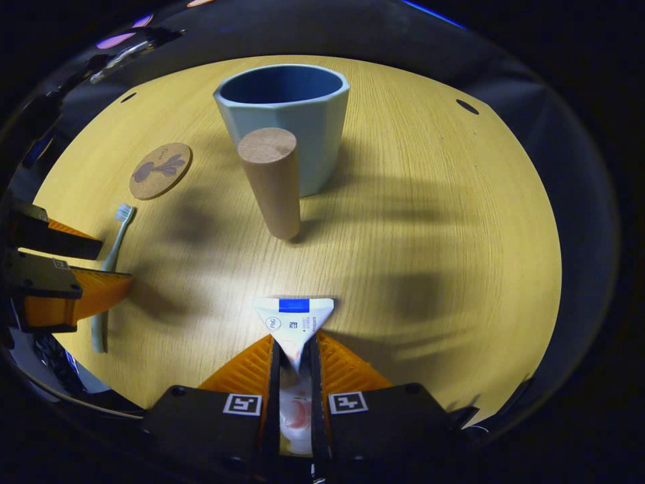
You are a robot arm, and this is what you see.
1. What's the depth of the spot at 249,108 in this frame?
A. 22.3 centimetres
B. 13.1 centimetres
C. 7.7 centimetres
C. 7.7 centimetres
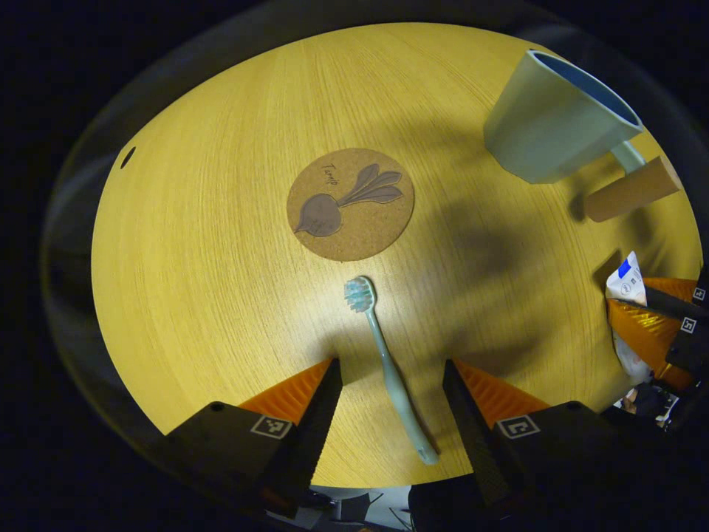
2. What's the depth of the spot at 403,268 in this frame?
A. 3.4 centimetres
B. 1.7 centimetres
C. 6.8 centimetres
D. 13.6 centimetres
D. 13.6 centimetres
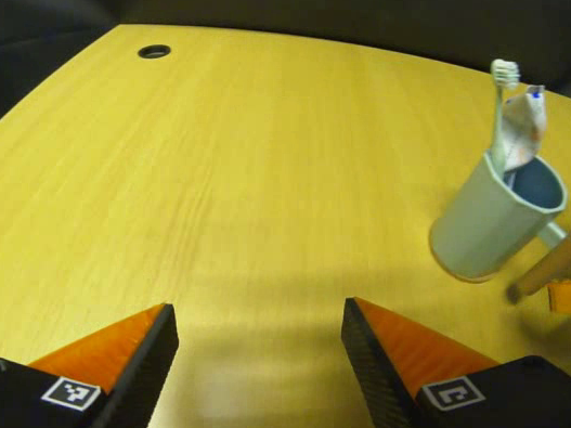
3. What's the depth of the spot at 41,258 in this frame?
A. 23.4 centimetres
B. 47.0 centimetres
A. 23.4 centimetres
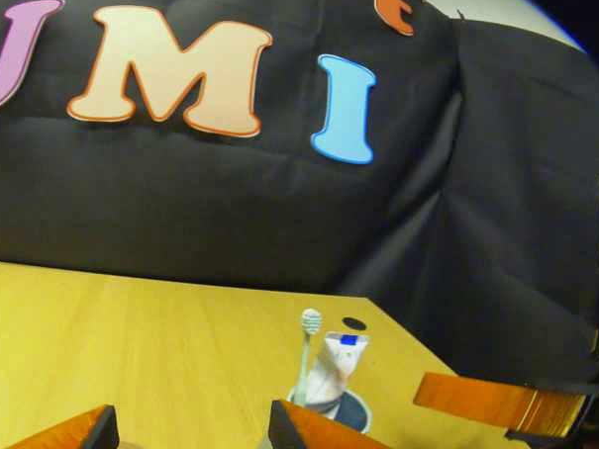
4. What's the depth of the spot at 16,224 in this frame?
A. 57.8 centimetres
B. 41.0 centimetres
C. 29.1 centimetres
B. 41.0 centimetres
